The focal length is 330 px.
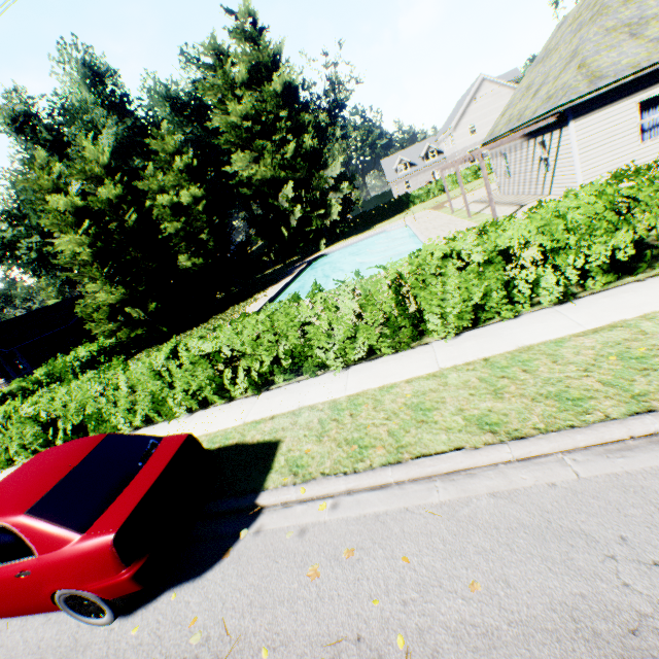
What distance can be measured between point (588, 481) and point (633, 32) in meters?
17.8

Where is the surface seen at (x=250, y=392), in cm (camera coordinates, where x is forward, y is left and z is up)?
(782, 187, -150)

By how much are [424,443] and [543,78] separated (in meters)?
20.4

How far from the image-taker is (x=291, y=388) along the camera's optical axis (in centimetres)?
730

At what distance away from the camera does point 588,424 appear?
11.6ft

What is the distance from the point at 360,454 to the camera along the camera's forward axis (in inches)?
177

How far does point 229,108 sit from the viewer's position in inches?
1299

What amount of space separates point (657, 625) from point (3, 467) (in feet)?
49.5

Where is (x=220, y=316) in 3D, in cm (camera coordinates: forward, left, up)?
(2195, 724, 86)

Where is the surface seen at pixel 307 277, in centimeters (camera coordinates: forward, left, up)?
(3017, 203, 476)

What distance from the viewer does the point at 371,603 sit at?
114 inches

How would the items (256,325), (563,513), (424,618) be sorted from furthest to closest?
(256,325) → (563,513) → (424,618)

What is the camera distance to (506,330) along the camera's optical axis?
5.97 meters

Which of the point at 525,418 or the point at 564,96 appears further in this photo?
the point at 564,96

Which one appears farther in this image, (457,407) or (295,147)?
(295,147)

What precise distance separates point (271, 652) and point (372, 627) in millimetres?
929

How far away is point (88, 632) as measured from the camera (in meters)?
3.78

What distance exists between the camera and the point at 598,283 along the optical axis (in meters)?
5.89

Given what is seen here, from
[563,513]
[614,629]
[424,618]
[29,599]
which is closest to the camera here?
[614,629]

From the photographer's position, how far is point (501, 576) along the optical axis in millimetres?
2701

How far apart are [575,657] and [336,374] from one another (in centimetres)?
528

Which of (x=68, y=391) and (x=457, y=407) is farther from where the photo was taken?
(x=68, y=391)

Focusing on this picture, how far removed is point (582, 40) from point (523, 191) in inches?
251
